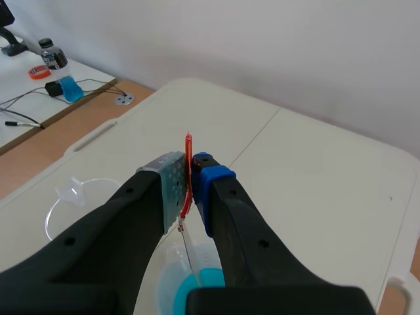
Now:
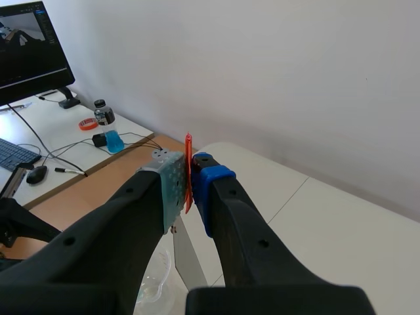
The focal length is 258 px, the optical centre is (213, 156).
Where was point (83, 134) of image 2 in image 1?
[35, 83]
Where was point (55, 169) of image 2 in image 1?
[5, 123]
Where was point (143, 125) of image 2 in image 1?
[102, 70]
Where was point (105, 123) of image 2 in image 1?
[57, 67]
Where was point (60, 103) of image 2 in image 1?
[3, 49]
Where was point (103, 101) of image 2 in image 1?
[49, 40]
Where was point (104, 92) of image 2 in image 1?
[53, 34]
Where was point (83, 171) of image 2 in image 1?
[39, 123]
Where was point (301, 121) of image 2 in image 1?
[272, 49]
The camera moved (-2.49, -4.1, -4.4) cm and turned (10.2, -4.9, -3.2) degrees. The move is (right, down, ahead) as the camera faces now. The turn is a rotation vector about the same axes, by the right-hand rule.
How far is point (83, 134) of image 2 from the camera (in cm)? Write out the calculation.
Match in image 1: (35, 83)
Lens distortion: small
With the camera's turn undone = (35, 83) rotated by (-10.2, 4.9, 3.2) degrees = (74, 125)
Disparity in x = 74 − 83 = -9 px, too small to triangulate
Depth ≈ 121.6 cm
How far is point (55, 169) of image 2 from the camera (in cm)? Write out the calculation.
Match in image 1: (5, 123)
Lens distortion: too large to triangulate
Depth ≈ 100.6 cm
